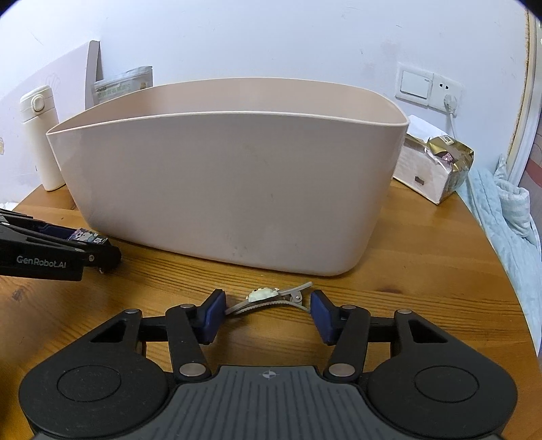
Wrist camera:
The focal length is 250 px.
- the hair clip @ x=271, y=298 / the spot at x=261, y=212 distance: 6.1 centimeters
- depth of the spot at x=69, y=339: 13.2 centimeters
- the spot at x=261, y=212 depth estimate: 14.0 centimeters
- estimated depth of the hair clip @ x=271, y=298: 16.7 centimeters
